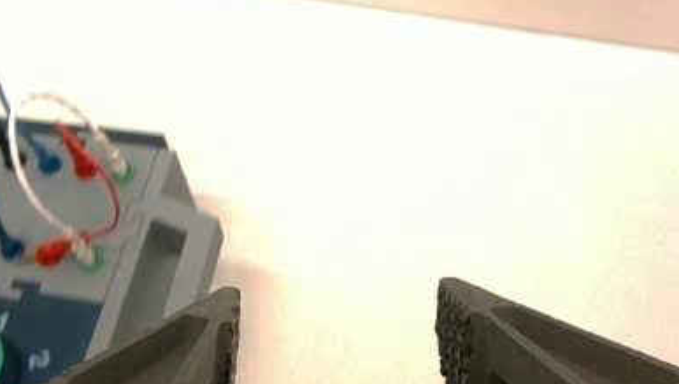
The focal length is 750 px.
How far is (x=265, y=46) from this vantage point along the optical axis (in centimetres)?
59.2

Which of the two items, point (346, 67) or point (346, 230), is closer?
point (346, 230)

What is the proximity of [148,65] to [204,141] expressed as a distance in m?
0.092

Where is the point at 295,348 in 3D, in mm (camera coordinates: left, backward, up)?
(27, -455, -95)

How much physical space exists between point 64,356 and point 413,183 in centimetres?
25.6

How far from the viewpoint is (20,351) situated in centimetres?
36.9

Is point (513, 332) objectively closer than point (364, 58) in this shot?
Yes

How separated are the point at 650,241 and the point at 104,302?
337 millimetres

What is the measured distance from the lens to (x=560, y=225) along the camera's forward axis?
0.496 m

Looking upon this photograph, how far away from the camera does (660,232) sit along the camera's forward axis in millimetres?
490

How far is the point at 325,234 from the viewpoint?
49.9cm

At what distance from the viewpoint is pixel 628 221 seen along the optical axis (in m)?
0.495

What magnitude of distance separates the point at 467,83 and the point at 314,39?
4.96 inches

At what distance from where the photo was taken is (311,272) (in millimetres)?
483

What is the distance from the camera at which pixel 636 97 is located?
55.2 centimetres

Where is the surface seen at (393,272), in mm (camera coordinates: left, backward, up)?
(-34, -481, -51)

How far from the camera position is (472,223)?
49.8 cm

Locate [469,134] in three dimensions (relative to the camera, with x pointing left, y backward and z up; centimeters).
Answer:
(-9.2, -53.9, 4.2)

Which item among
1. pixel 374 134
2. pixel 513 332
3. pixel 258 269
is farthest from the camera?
pixel 374 134

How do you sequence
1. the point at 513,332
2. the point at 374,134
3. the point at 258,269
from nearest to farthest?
the point at 513,332 → the point at 258,269 → the point at 374,134

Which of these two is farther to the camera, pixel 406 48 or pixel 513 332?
pixel 406 48

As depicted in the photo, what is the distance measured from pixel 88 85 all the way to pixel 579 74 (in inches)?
14.82

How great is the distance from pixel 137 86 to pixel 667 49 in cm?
40.6
